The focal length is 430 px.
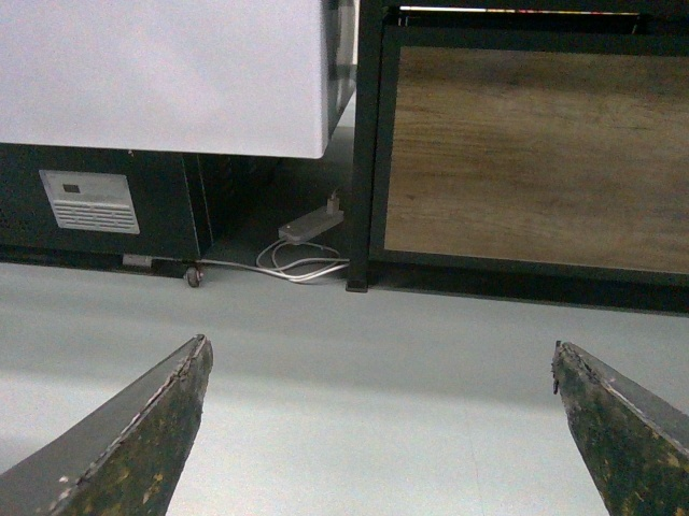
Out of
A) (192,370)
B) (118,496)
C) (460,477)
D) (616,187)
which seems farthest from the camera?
(616,187)

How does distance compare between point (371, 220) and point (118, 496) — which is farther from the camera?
point (371, 220)

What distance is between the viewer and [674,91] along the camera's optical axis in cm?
73.7

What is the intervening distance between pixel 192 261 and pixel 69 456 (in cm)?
105.5

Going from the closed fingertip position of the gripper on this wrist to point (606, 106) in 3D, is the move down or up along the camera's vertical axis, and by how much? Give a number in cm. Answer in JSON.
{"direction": "up", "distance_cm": 30.0}

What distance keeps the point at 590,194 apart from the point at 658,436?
914mm

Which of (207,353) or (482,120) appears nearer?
(207,353)

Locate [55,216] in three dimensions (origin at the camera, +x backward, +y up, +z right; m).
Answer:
(-1.023, 0.110, -0.694)

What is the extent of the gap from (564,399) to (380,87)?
2.545ft

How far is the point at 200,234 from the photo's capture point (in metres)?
1.04

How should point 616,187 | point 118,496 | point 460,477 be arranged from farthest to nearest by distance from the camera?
point 616,187
point 460,477
point 118,496

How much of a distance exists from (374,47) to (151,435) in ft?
2.60

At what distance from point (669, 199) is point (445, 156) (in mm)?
450

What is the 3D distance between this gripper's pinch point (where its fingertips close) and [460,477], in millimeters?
651

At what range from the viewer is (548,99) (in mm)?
768

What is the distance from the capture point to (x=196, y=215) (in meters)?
1.00

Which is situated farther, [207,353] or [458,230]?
[458,230]

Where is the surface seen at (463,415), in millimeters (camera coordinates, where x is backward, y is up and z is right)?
(-741, -266, 207)

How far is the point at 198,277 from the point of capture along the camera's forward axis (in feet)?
3.39

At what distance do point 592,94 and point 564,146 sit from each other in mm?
99

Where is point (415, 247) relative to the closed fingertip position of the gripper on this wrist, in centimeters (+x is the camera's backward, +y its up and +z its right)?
(-86.3, 5.4, 15.0)

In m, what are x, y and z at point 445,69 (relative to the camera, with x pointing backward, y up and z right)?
(-0.765, 0.346, 0.181)

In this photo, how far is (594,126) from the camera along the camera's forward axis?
0.78m

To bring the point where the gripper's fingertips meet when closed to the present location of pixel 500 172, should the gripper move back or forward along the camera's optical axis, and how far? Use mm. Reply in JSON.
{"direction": "forward", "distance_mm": 750}

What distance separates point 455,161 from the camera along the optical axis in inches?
33.46

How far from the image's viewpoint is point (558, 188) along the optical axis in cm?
85.5

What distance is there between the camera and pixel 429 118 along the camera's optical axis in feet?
2.67
